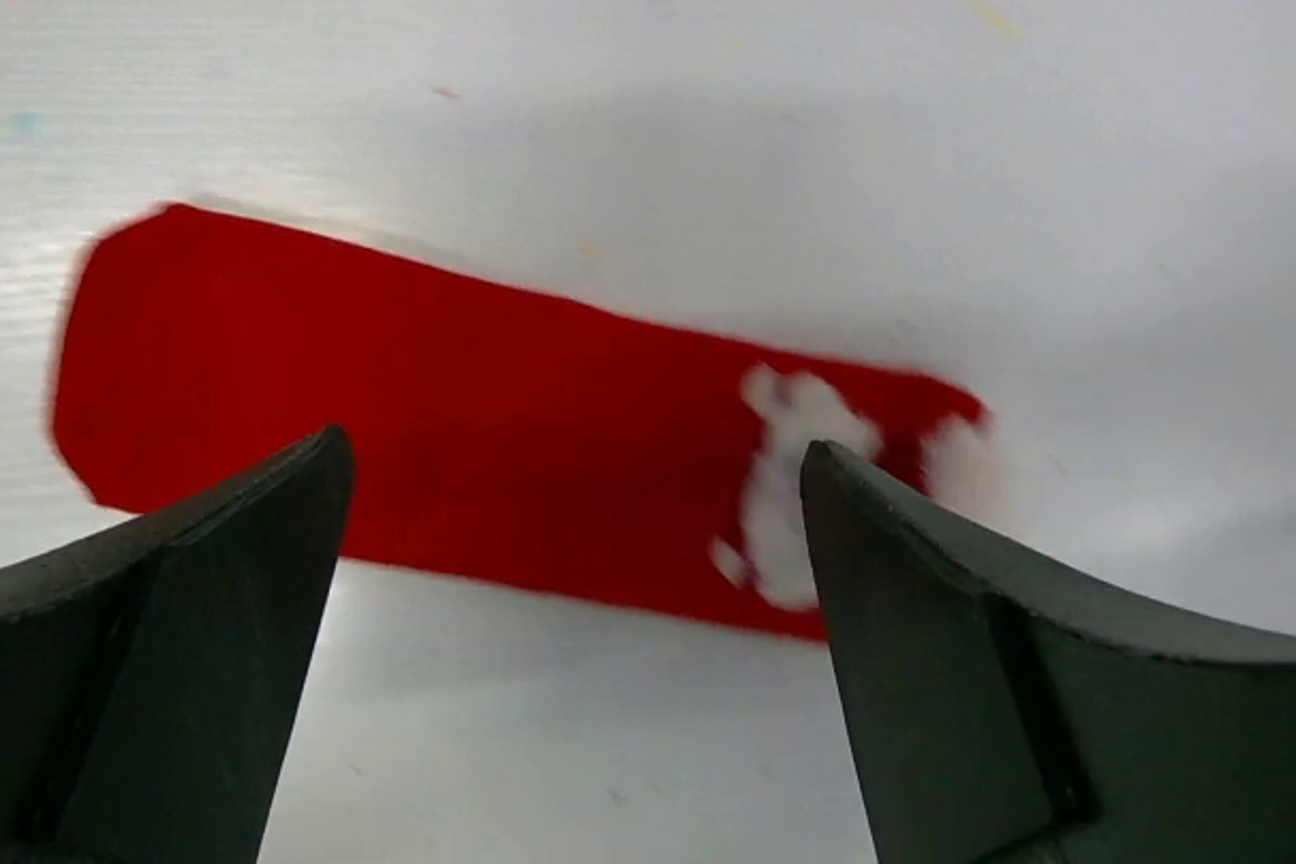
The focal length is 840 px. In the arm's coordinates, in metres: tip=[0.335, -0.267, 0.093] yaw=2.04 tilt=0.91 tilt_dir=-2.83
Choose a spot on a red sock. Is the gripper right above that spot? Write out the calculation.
Red sock: pixel (557, 445)
Where the gripper would land: (532, 425)
Gap right in the picture ≈ 0.007 m
Gap up in the picture ≈ -0.006 m
Picture right, in the arm's axes = (cos(yaw), sin(yaw)) = (cos(2.04), sin(2.04)) = (-0.452, 0.892)
Picture up, in the arm's axes = (-sin(yaw), cos(yaw)) = (-0.892, -0.452)
Move = gap right × picture right + gap up × picture up = 0.007 × (-0.452, 0.892) + (-0.006) × (-0.892, -0.452) = (0.002, 0.009) m
New position = tip + move = (0.335, -0.267) + (0.002, 0.009) = (0.337, -0.258) m
Distance to move = √(0.002² + 0.009²) = 0.009 m
Lined up (within 0.02 m)? 0.009 < 0.02, so yes
